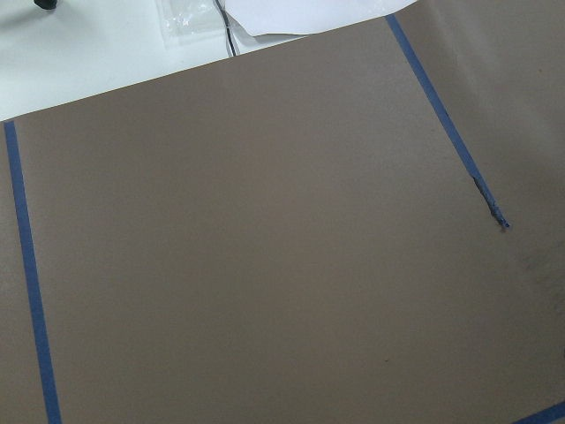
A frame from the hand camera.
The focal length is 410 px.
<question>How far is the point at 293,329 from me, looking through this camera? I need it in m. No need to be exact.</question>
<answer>Approx. 0.34 m</answer>
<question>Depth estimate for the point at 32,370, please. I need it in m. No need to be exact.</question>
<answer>Approx. 0.33 m</answer>
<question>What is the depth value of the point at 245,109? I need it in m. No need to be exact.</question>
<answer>Approx. 0.41 m</answer>
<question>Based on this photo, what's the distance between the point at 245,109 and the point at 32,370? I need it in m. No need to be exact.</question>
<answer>Approx. 0.29 m</answer>
